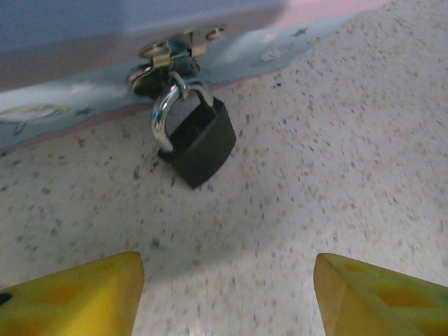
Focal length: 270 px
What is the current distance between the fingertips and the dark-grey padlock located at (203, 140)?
The fingertips are 47 millimeters from the dark-grey padlock located at (203, 140).
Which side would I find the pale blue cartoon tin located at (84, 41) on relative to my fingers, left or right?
I'm going with left.
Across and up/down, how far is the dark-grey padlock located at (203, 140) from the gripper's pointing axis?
To line the gripper up with the dark-grey padlock located at (203, 140) in its own frame, it should move 10 millimeters left and 35 millimeters up.
